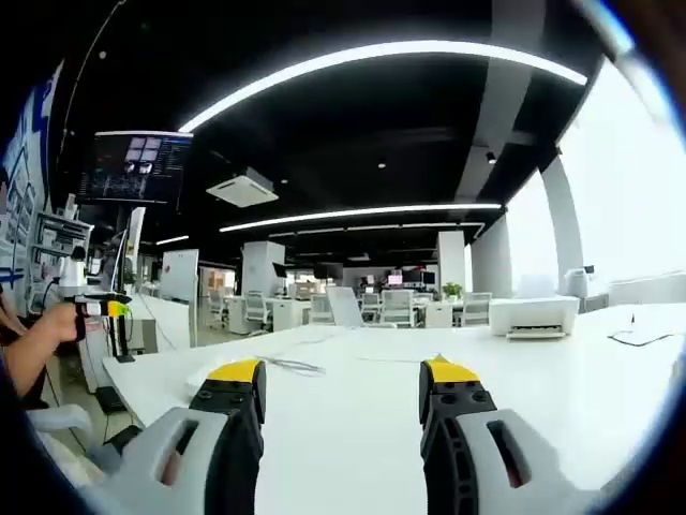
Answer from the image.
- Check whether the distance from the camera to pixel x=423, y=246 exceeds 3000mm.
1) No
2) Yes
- 2)
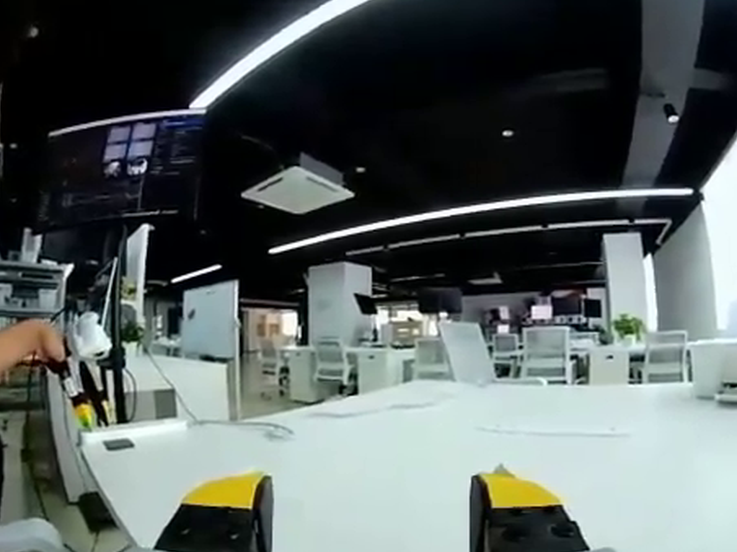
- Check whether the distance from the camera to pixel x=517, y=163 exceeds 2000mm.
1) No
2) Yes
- 2)
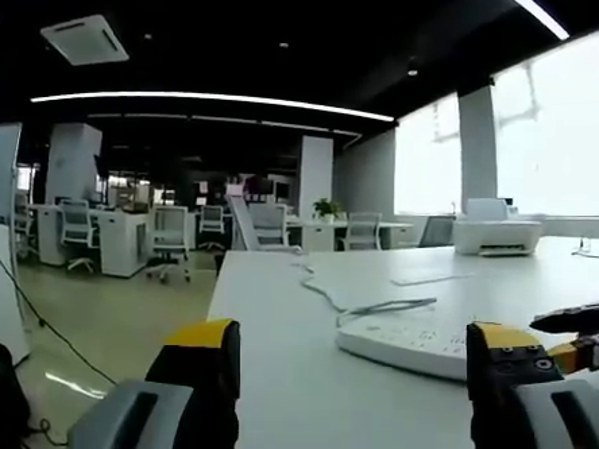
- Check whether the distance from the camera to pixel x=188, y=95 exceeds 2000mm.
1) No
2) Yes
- 2)
